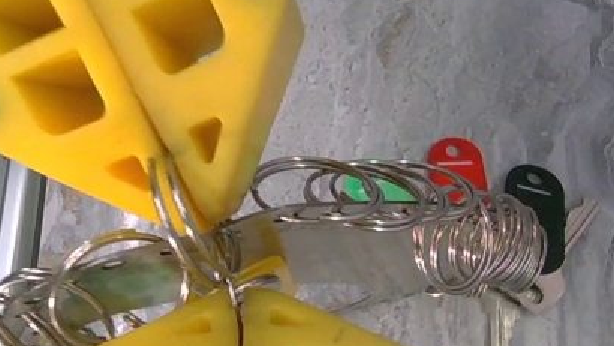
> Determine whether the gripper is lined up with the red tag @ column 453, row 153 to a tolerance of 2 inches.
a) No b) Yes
a
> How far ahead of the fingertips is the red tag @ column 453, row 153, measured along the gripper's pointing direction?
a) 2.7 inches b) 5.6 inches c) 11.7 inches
b
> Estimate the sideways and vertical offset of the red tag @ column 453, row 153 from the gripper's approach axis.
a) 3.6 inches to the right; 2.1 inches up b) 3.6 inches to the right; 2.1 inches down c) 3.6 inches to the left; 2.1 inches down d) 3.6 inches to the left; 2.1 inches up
b
